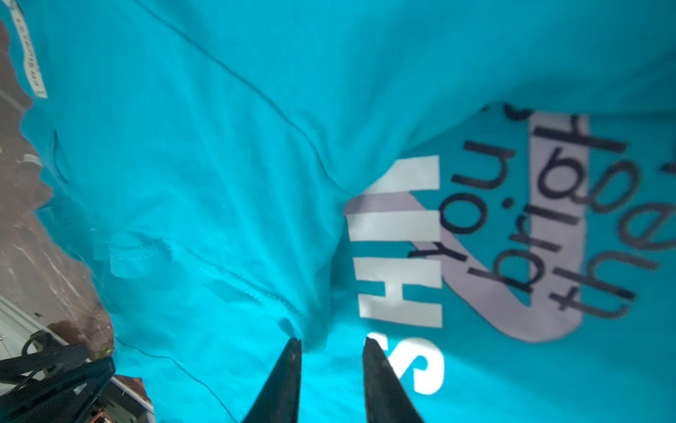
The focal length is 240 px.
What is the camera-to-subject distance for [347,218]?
8.9cm

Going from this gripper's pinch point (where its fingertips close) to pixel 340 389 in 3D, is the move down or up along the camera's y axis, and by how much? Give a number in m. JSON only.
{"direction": "down", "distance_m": 0.034}

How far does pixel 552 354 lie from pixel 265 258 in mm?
108

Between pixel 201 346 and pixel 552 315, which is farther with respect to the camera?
pixel 201 346

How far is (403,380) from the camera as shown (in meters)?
0.106

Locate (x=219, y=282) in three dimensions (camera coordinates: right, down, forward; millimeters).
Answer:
(-58, 35, 125)

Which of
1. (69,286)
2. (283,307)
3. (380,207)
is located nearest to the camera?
(380,207)

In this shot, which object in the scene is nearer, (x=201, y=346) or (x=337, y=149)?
(x=337, y=149)

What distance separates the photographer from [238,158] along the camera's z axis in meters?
0.089

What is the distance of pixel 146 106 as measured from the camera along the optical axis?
100 millimetres

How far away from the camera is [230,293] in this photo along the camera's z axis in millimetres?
126

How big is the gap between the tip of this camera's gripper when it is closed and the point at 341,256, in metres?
0.035

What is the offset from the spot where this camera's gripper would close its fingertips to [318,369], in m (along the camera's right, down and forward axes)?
(-0.005, 0.026, 0.029)

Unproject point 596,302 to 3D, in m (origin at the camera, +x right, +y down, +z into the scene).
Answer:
(0.077, 0.024, 0.069)

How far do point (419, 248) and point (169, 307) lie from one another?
0.164 meters

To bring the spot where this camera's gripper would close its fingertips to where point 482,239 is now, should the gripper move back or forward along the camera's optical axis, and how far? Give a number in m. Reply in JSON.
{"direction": "back", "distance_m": 0.020}

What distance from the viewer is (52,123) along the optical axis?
13.3cm

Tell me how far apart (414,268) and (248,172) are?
0.070m

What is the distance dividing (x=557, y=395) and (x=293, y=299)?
10.1 centimetres

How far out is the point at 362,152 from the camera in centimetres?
7.6

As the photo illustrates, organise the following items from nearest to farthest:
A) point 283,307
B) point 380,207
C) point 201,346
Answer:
point 380,207, point 283,307, point 201,346

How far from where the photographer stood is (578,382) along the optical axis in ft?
0.257

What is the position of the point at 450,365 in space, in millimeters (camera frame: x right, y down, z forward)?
(48, 57, 94)

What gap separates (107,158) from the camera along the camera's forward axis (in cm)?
12.2

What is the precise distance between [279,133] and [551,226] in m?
0.086

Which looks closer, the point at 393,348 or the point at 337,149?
the point at 337,149
